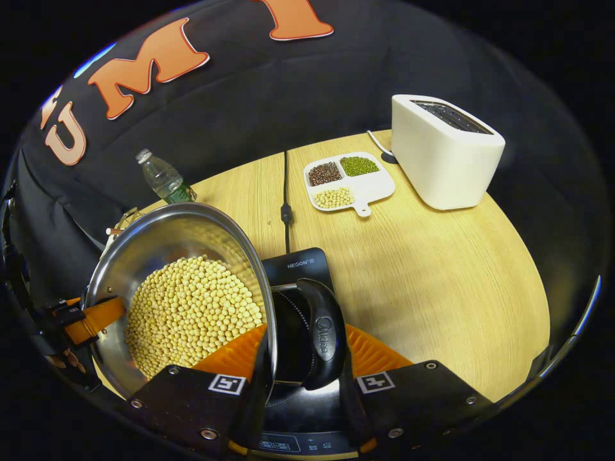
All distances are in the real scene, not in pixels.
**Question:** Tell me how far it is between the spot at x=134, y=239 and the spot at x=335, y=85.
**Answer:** roughly 53.3 centimeters

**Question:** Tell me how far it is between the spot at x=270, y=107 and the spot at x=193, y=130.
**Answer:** roughly 20.4 centimeters

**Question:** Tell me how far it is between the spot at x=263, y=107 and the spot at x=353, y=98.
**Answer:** roughly 22.7 centimeters

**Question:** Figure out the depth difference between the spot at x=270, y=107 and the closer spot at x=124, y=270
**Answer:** roughly 22.7 centimeters

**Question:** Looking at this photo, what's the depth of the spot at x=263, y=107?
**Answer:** roughly 40.6 centimeters

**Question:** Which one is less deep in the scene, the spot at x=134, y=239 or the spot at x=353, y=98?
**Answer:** the spot at x=134, y=239

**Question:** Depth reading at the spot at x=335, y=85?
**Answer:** roughly 37.4 centimeters

